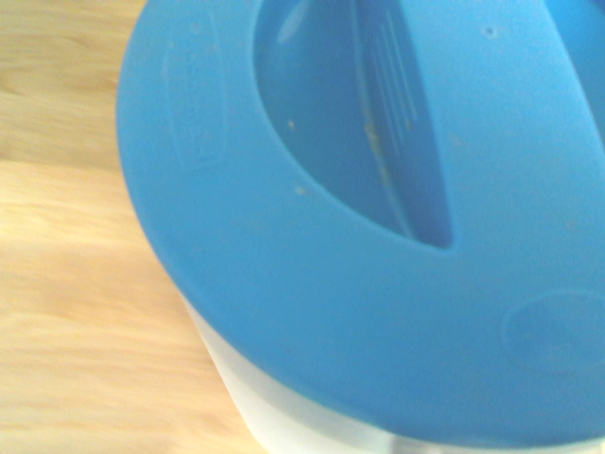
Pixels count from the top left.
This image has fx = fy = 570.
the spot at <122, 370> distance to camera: 32.9 centimetres
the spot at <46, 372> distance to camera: 32.7 centimetres
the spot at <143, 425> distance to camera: 32.3 centimetres
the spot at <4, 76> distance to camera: 37.1 centimetres
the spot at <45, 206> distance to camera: 35.1 centimetres
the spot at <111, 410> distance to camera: 32.4 centimetres
